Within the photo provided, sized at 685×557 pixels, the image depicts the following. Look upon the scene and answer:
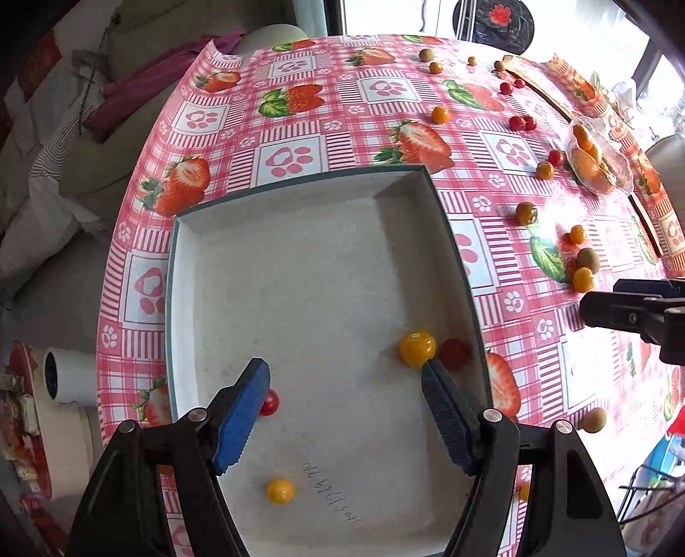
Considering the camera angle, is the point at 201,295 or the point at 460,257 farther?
the point at 201,295

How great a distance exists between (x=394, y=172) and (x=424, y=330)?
0.122m

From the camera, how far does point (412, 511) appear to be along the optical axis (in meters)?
0.142

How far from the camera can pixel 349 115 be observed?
254 millimetres

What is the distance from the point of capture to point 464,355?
0.160 meters

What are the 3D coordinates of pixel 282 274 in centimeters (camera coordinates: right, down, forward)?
(-4.8, -1.4, 19.9)

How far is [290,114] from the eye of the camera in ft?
0.858

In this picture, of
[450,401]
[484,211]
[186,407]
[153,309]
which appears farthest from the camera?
[484,211]

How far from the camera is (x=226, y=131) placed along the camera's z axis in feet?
0.860

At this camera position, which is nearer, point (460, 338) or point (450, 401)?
point (450, 401)

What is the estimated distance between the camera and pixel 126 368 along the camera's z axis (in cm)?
15.9

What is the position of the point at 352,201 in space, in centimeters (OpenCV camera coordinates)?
(0.6, -7.7, 21.4)

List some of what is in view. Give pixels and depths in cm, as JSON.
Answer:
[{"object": "white tray", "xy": [300, 206], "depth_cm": 21.1}]

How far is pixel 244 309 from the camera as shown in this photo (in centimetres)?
19.3

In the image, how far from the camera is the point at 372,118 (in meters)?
0.251

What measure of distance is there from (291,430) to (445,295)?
147mm

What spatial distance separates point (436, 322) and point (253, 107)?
33.9 centimetres

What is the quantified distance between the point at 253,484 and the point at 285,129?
1.136 ft
